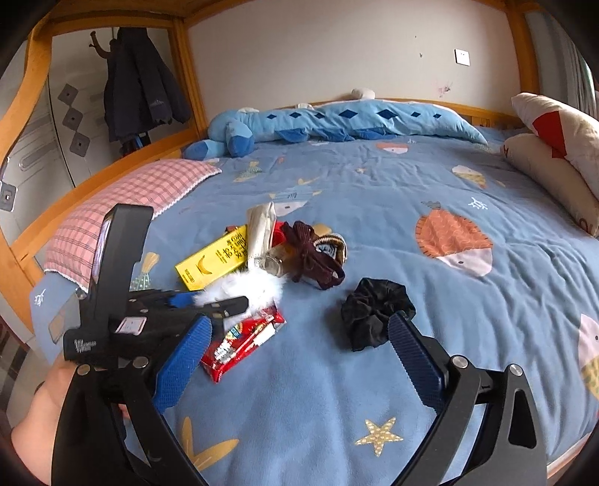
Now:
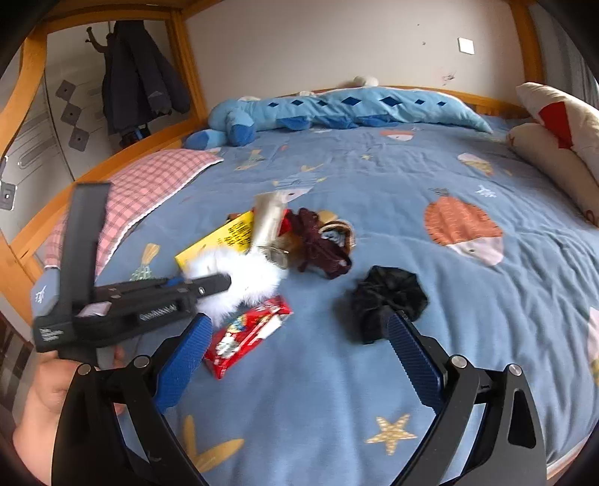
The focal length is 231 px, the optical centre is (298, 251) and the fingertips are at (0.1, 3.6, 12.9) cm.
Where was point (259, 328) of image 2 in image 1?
[254, 335]
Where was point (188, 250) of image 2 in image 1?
[188, 260]
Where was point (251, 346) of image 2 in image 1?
[247, 353]
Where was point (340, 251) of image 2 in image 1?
[333, 263]
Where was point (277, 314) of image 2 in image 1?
[272, 323]
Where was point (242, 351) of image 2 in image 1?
[238, 357]
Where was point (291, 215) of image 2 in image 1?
[287, 228]
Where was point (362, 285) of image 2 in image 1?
[352, 296]
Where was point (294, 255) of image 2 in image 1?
[289, 266]
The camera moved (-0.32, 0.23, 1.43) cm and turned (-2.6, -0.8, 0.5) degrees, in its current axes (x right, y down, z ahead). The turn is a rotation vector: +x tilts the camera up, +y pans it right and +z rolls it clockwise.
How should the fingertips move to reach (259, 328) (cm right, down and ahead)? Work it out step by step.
Same point in image 1: (254, 335)
Lens distortion: small
Corrected for the turn = (254, 335) rotated by (2.6, 0.8, -0.5) degrees = (259, 323)
Parallax in y = 323 - 328 = -5 px, too small to triangulate
Depth ≈ 20.4 cm
Right of the camera ≈ -3.7 cm
Down from the camera ≈ 7.2 cm
Offset = (right, down, depth) - fingertips = (-3.7, 7.2, 20.4) - (0.1, 3.6, 12.9) = (-3.8, 3.6, 7.5) cm
Between the fingers? no
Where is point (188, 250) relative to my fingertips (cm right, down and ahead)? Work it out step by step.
Same point in image 1: (188, 260)
Lens distortion: small
Corrected for the turn = (188, 260) rotated by (2.6, 0.8, -0.5) degrees = (192, 250)
Parallax in x = 192 - 188 = 4 px, too small to triangulate
Depth ≈ 26.5 cm
Right of the camera ≈ -13.8 cm
Down from the camera ≈ -0.1 cm
Offset = (right, down, depth) - fingertips = (-13.8, -0.1, 26.5) - (0.1, 3.6, 12.9) = (-13.9, -3.7, 13.6) cm
Between the fingers? no
